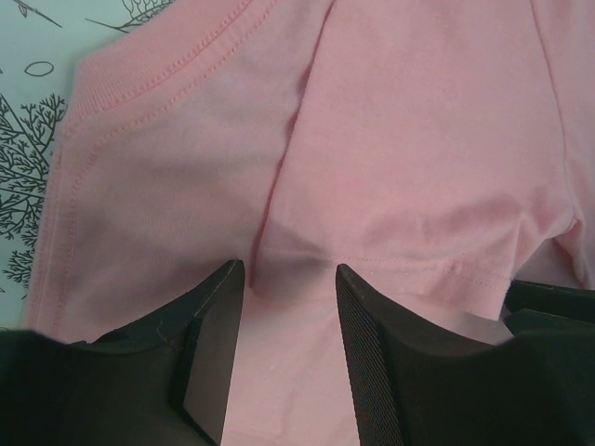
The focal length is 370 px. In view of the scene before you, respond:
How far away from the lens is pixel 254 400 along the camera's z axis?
0.185m

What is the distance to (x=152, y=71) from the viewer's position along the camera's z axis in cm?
11.4

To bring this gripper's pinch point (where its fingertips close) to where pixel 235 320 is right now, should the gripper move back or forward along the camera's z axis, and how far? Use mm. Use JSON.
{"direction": "back", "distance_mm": 20}

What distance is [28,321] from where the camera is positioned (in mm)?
130

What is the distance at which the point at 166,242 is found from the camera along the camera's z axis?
5.34 inches

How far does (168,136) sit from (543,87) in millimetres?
169

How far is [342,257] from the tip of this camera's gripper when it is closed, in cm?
2.8

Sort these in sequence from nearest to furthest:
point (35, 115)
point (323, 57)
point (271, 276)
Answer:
point (35, 115) < point (323, 57) < point (271, 276)

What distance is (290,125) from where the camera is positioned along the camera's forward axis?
0.136 meters

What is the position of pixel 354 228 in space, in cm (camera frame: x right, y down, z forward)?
(2.8, 0.1, 16.1)

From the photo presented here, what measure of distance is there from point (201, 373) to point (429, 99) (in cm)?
13.6

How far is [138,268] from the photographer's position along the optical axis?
5.37 inches

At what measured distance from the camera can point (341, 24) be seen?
127mm

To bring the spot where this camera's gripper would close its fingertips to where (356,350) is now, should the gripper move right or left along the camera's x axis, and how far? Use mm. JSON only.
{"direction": "right", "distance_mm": 19}

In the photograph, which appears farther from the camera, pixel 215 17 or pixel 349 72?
pixel 349 72

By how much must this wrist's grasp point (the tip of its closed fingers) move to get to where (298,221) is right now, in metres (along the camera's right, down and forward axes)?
(0.005, -0.020, -0.001)

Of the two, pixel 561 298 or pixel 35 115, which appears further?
pixel 561 298

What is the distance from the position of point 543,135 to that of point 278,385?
18.3cm

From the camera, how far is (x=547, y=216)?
193 mm

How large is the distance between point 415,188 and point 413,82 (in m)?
0.046

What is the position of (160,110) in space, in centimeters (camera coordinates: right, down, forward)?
(-4.2, -3.8, 11.8)

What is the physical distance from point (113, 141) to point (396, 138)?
4.27 inches

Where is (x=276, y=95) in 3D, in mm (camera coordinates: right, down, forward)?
(-5, -47, 130)

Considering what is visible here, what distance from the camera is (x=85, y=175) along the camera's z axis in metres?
0.119

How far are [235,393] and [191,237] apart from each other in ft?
0.291

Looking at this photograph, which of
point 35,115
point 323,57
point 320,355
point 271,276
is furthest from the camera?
point 320,355

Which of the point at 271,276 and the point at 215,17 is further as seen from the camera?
the point at 271,276
